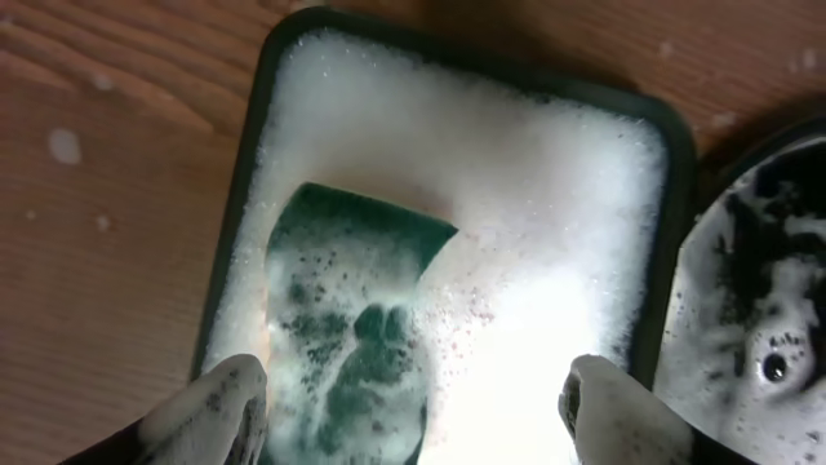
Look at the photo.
the green sponge located at x=338, y=322 ahead of fingertips along the gripper's axis - 60 mm
L/R offset from the gripper to the green sponge located at x=338, y=322 - left by 30 mm
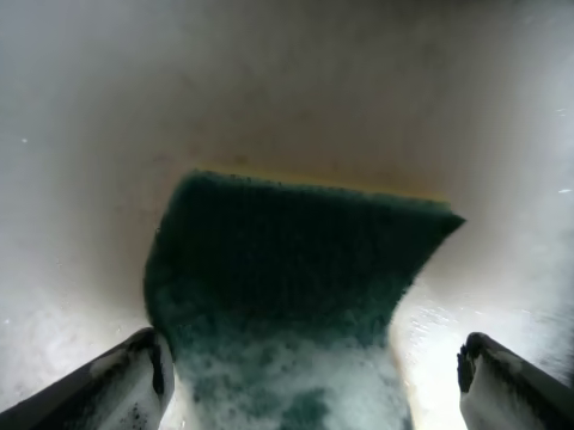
the green sponge located at x=285, y=263 ahead of fingertips along the gripper's axis - 6 mm
L/R offset from the gripper to the green sponge located at x=285, y=263 - left by 6 mm
